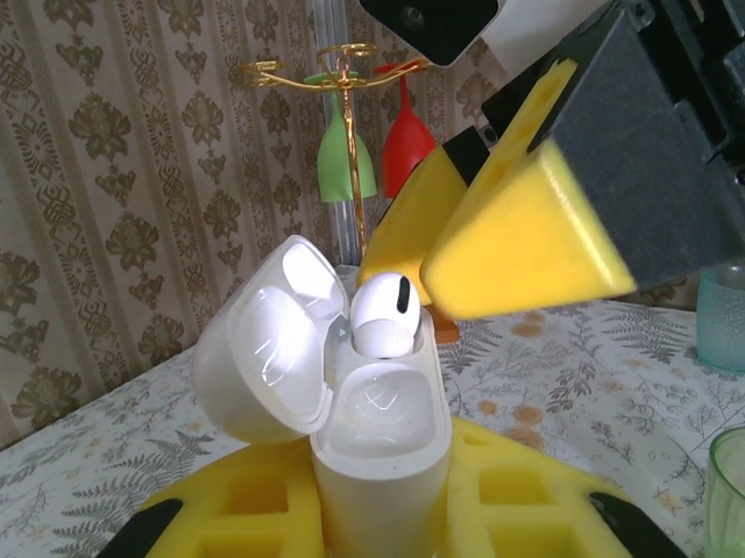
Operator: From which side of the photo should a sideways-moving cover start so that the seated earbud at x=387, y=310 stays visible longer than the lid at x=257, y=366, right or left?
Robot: left
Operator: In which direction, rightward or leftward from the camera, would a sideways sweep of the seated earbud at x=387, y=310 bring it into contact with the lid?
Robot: leftward
